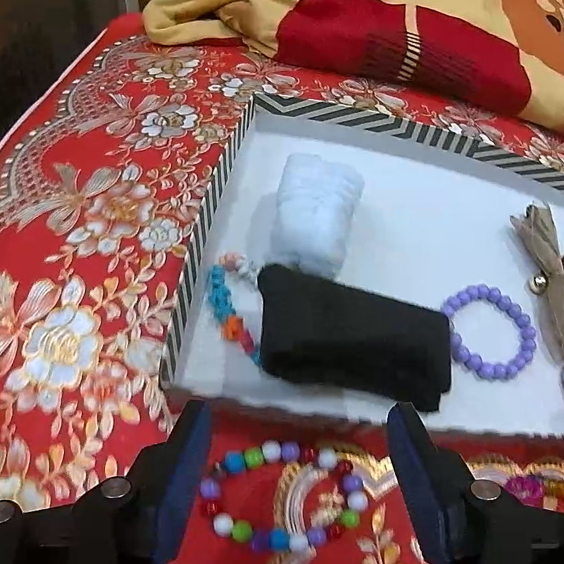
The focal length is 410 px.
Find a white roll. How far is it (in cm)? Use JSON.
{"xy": [319, 194], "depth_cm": 21.6}
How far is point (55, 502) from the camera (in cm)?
16.6
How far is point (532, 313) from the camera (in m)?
0.25
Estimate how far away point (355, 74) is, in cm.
36.4
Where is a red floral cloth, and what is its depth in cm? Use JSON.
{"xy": [14, 382], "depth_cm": 19.1}
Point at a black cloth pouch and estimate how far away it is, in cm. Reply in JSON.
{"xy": [326, 332], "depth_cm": 17.9}
